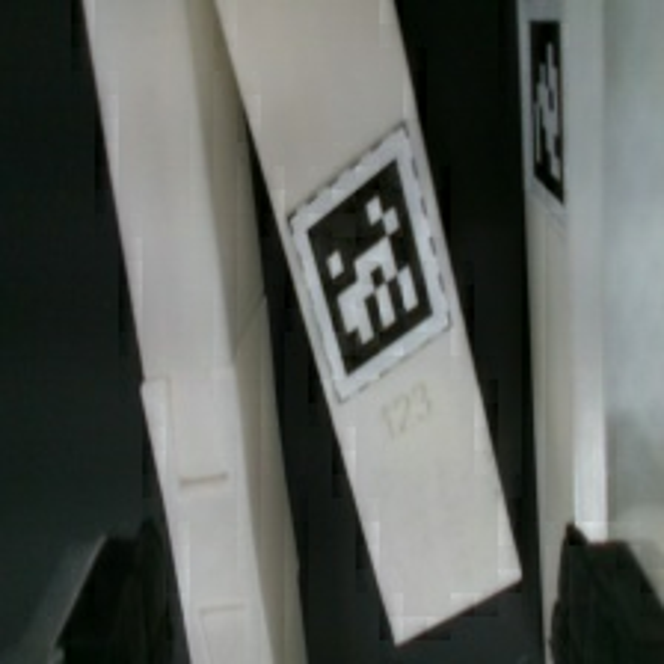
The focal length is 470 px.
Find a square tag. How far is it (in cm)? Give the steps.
Pixel: (366, 244)
Endpoints: (307, 281), (434, 249)
Apparent span = sqrt((434 - 307)^2 + (281 - 249)^2) = 131 px
Physical span: about 2.6 cm
Depth = focal length * physical span / apparent span = 470 * 2.6 / 131 = 9.3 cm
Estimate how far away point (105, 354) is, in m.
0.138
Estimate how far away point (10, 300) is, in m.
0.138
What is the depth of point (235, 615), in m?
0.115
